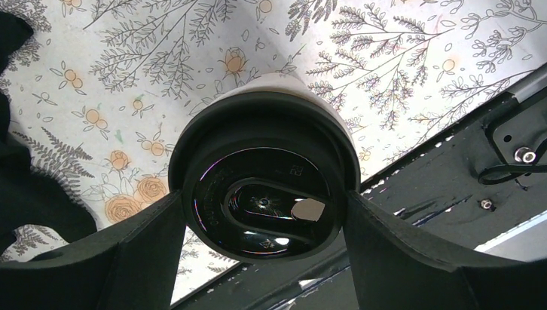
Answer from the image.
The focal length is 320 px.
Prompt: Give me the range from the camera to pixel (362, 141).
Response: ~27.9 cm.

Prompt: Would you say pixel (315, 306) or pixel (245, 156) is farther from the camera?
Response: Pixel (315, 306).

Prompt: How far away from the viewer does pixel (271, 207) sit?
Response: ~14.8 cm.

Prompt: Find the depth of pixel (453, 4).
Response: ~23.5 cm.

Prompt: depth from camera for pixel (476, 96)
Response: ~26.1 cm.

